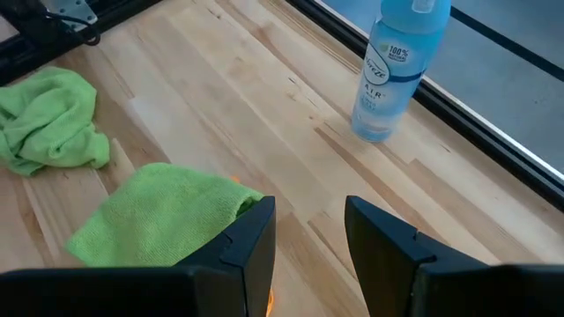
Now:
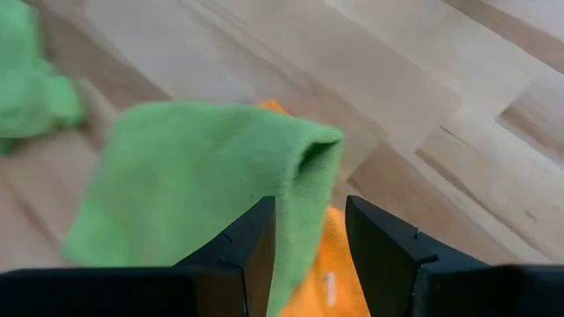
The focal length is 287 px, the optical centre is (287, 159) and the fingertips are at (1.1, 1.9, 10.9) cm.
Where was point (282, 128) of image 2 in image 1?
[239, 188]
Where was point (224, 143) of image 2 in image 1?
[205, 192]
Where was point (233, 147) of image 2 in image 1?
[209, 194]
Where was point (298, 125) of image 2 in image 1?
[244, 188]
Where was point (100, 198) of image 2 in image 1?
[110, 213]
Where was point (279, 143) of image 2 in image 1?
[236, 194]
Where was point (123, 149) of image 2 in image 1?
[141, 185]
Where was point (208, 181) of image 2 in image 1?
[190, 211]
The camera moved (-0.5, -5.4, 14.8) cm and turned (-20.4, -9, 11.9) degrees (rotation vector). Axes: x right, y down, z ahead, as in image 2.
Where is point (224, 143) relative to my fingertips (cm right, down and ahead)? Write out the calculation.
In image 1: (205, 192)
Lens distortion: small
Corrected for the turn = (205, 192) rotated by (20.4, 9, -11.9) degrees = (249, 101)
Shift in y = 101 − 143 = -42 px
Pixels from centre = 101 − 159 = -58 px
Depth = (focal length × move down − pixels from centre × move ahead) ÷ shift = (287 × (-5.4) − (-58) × 14.8) ÷ (-42) = (-1549.8 − (-858.4)) ÷ (-42) = -691.4 ÷ (-42) = 16.5 cm
Right of the camera = (x − centre x) × depth ÷ focal length = (224 − 287) × 16.5 ÷ 287 = -3.6 cm
Down from the camera = (y − centre y) × depth ÷ focal length = (143 − 159) × 16.5 ÷ 287 = -0.9 cm
From the fingertips = (right, down, depth) − fingertips = (-3.6, -0.9, 16.5) − (1.1, 1.9, 10.9) = (-4.7, -2.8, 5.6) cm
Between the fingers? no
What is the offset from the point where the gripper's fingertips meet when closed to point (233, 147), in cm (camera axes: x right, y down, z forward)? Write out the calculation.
In image 1: (209, 194)
Lens distortion: small
Corrected for the turn = (209, 194) rotated by (20.4, 9, -11.9) degrees = (253, 102)
Shift in y = 102 − 147 = -45 px
Pixels from centre = 102 − 159 = -57 px
Depth = (focal length × move down − pixels from centre × move ahead) ÷ shift = (287 × (-5.4) − (-57) × 14.8) ÷ (-45) = (-1549.8 − (-843.6)) ÷ (-45) = -706.2 ÷ (-45) = 15.7 cm
Right of the camera = (x − centre x) × depth ÷ focal length = (233 − 287) × 15.7 ÷ 287 = -3.0 cm
Down from the camera = (y − centre y) × depth ÷ focal length = (147 − 159) × 15.7 ÷ 287 = -0.7 cm
From the fingertips = (right, down, depth) − fingertips = (-3.0, -0.7, 15.7) − (1.1, 1.9, 10.9) = (-4.1, -2.6, 4.8) cm
Between the fingers? no
